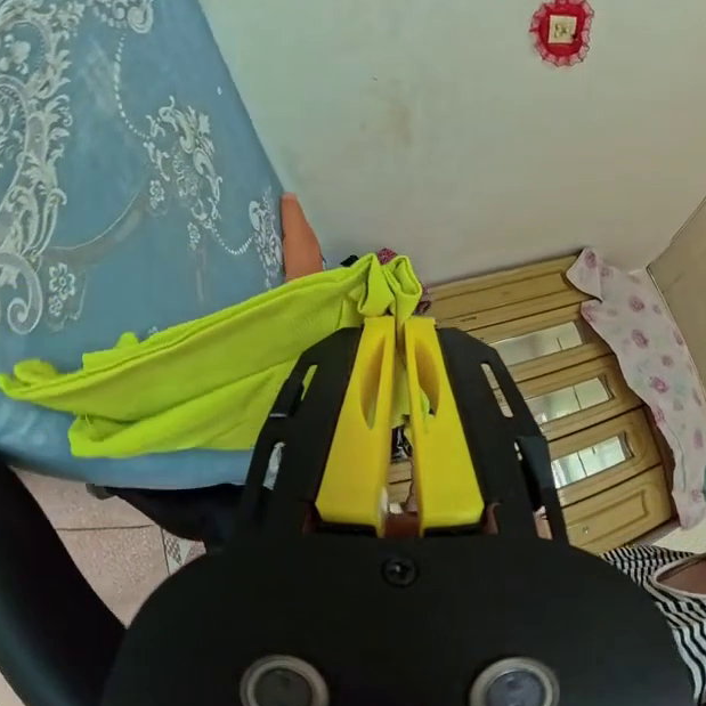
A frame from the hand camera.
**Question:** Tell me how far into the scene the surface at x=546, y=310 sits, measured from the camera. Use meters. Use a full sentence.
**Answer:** The surface at x=546, y=310 is at a depth of 2.354 m.

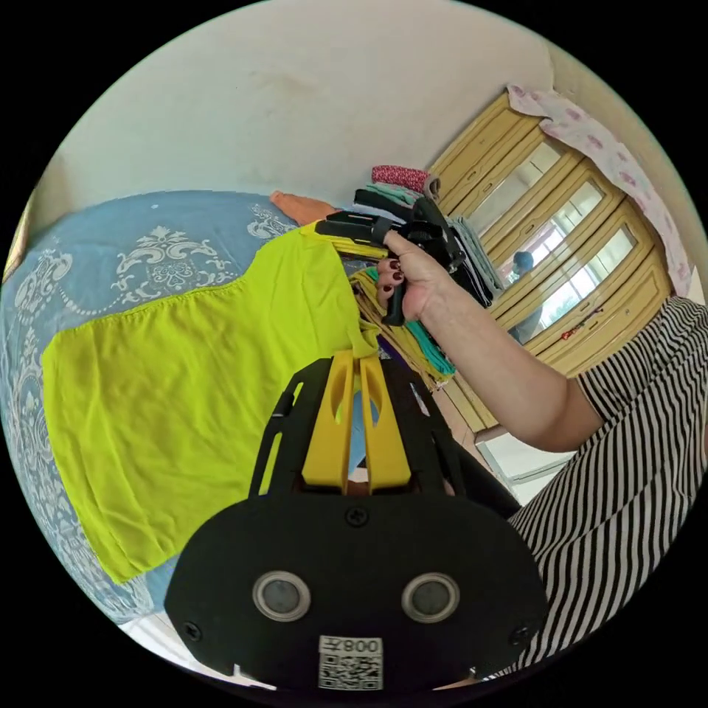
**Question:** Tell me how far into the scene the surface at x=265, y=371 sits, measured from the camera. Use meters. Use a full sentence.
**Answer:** The surface at x=265, y=371 is at a depth of 0.431 m.

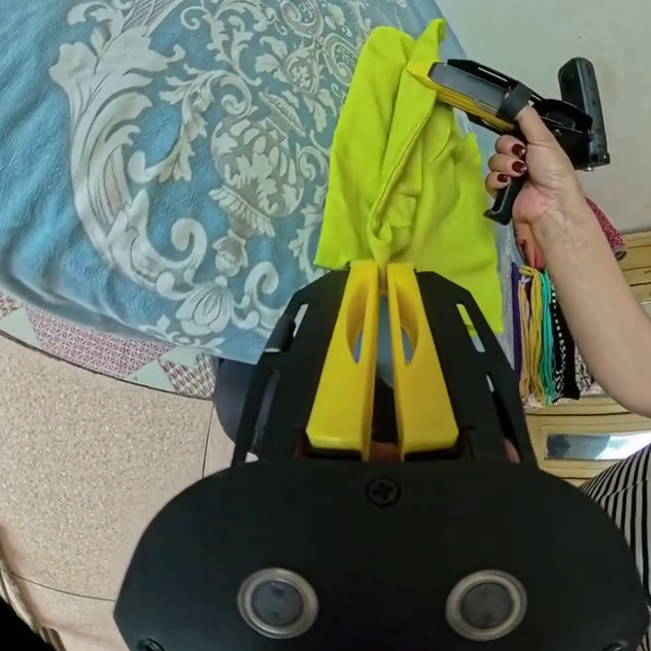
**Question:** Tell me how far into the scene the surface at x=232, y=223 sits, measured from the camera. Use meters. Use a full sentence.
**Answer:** The surface at x=232, y=223 is at a depth of 0.201 m.

